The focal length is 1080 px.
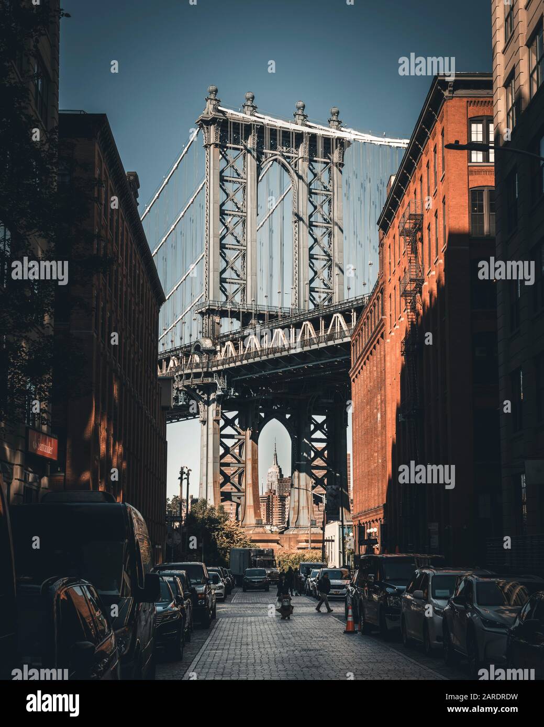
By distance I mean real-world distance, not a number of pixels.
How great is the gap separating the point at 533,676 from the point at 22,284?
10.9m

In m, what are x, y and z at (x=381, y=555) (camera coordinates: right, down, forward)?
(2.93, 5.13, 28.88)

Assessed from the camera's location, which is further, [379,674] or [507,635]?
[379,674]

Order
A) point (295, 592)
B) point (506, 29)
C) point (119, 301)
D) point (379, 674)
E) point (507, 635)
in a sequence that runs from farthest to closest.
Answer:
point (295, 592) > point (119, 301) > point (506, 29) > point (379, 674) > point (507, 635)

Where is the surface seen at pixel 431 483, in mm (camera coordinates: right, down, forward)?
(7658, 5756, 52062)

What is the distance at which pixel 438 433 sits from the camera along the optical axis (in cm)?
5184

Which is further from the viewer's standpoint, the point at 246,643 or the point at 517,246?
the point at 517,246

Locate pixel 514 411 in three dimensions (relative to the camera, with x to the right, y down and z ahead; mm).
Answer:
(7988, 1596, 35656)

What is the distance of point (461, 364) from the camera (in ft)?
159

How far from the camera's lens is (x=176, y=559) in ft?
236

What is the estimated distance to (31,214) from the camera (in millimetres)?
18500

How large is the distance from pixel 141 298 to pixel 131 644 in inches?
2416

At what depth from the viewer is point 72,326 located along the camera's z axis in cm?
4759

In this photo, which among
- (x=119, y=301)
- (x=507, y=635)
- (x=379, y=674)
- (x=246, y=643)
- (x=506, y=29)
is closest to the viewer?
(x=507, y=635)

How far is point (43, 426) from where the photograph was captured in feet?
120

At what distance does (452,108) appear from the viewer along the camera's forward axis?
50406mm

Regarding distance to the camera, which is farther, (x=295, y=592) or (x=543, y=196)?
(x=295, y=592)

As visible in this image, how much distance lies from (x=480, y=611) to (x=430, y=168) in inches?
1634

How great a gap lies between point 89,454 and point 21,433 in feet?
44.5

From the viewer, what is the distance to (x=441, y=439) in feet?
166

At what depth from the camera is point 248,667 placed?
60.6 feet
